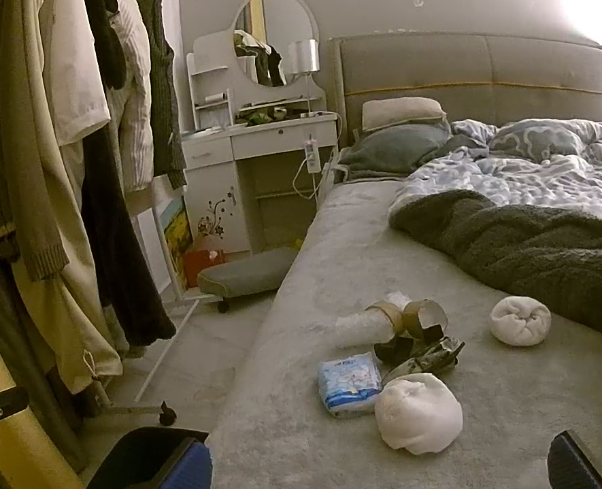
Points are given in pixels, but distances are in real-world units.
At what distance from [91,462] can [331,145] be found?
5.039ft

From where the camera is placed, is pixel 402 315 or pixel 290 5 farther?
pixel 290 5

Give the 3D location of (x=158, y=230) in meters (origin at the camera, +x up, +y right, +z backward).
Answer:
(0.067, -0.555, -1.558)

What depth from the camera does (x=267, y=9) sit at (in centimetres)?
194.0

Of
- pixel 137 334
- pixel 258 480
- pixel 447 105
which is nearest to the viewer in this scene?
pixel 258 480

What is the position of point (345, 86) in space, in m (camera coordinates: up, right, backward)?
(0.747, 0.180, -1.868)

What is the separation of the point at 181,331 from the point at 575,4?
2.531 m

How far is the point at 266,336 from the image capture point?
533 mm

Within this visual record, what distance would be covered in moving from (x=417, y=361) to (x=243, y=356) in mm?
1026

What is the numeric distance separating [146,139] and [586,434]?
1292 mm

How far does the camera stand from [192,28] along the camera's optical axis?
2.022m

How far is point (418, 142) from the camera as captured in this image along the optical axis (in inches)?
55.49

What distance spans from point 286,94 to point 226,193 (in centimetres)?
58.8

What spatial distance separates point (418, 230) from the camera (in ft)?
2.435

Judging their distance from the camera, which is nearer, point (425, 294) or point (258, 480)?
point (258, 480)

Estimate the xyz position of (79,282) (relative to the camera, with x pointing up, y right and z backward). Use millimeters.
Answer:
(-57, -450, -759)

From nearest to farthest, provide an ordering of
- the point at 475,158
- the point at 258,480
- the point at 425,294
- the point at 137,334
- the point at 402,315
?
the point at 258,480 < the point at 402,315 < the point at 425,294 < the point at 137,334 < the point at 475,158

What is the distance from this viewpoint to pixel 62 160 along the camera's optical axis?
0.757 m

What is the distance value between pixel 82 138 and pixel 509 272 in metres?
0.813

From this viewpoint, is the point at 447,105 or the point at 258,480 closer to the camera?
the point at 258,480

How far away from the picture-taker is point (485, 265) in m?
0.534

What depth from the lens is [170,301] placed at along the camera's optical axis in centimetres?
170.0

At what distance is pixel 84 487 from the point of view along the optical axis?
32.09 inches
